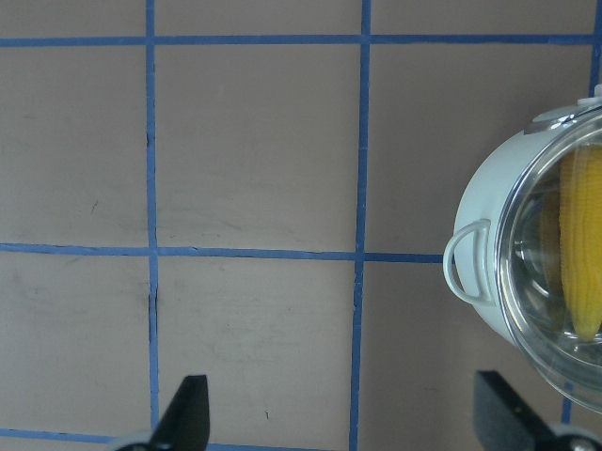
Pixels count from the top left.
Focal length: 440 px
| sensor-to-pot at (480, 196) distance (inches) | 15.7 |
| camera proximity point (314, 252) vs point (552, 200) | point (552, 200) |
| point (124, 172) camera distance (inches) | 19.8 |
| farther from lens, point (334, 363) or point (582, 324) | point (334, 363) |
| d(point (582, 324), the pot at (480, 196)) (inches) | 6.1 |
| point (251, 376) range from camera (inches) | 20.2 |
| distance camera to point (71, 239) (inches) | 20.2 |
